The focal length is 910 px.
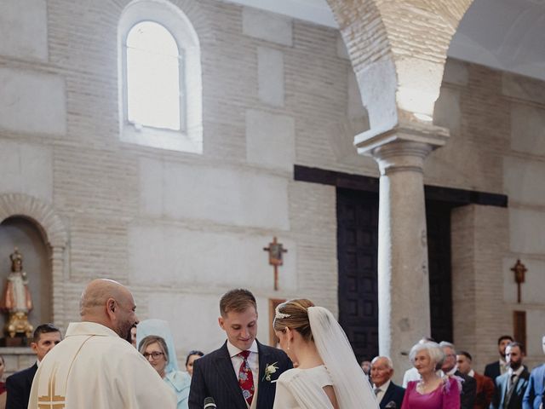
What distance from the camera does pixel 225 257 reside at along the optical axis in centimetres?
1209

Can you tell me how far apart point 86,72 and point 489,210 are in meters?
7.31

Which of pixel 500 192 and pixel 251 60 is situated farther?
pixel 500 192

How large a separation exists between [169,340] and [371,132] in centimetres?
386

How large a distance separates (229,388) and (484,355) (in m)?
10.9

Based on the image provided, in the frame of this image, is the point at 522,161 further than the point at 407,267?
Yes

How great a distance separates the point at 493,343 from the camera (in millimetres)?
14703

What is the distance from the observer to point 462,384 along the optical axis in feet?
26.7

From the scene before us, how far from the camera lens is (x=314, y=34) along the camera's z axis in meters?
13.5

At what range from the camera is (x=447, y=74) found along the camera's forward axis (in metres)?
14.9

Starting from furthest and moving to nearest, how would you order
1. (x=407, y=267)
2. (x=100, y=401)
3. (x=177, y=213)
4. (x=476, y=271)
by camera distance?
(x=476, y=271) > (x=177, y=213) > (x=407, y=267) > (x=100, y=401)

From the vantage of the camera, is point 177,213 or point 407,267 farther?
point 177,213

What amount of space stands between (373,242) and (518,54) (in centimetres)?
434

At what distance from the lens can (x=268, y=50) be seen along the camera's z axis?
13.0m

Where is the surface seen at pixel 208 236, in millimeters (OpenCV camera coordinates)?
(-849, 422, 11977)

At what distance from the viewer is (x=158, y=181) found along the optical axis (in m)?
11.7

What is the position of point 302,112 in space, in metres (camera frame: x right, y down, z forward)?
(0.44, -1.33, 13.18)

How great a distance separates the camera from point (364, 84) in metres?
10.3

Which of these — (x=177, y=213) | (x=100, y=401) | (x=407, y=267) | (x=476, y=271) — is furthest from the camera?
(x=476, y=271)

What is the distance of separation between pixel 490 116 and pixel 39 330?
1087cm

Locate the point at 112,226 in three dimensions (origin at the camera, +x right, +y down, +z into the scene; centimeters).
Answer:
(-197, 27, 1116)

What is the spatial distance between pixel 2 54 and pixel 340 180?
517 cm

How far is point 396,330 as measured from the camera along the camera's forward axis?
9.70 metres
